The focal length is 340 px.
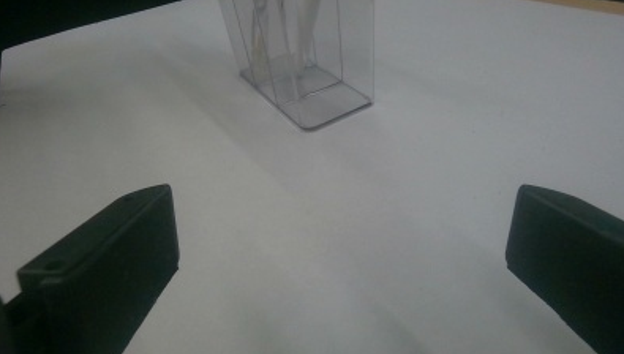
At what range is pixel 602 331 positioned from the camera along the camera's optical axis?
0.228 ft

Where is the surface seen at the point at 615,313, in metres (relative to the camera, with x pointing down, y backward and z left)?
(0.026, -0.067, -0.058)

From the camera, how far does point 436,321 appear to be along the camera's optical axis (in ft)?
0.42

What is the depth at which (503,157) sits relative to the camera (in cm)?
19.1

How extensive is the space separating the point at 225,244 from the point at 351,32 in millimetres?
140

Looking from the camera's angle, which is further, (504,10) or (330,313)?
(504,10)

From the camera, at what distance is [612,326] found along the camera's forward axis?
0.222 ft

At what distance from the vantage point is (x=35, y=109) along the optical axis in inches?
11.99

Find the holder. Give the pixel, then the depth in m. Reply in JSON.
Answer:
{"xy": [307, 54], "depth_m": 0.197}

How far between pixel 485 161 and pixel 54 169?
10.88 inches

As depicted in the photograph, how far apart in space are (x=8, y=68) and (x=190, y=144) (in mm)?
332

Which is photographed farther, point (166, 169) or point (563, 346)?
point (166, 169)

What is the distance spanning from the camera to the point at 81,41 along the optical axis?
438 mm

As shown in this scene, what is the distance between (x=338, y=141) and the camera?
218mm

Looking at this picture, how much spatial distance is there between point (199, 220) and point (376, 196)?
0.09 m

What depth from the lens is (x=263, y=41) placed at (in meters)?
0.22

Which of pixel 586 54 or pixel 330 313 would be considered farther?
pixel 586 54

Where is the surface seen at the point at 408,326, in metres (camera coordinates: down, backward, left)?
(0.056, -0.129, -0.036)
